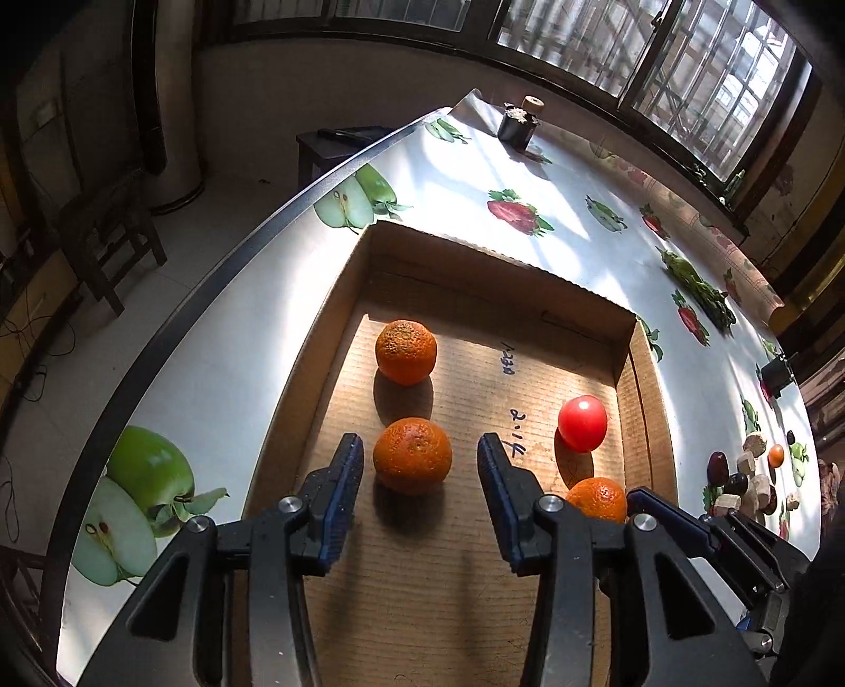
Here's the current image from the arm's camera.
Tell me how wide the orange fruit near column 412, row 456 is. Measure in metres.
Approx. 0.032 m.
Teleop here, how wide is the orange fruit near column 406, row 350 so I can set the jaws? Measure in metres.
Approx. 0.030 m.
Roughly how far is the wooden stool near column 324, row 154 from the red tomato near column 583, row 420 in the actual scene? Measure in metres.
Approx. 0.998 m.
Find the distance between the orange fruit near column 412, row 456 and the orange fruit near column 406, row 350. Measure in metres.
Approx. 0.049 m.
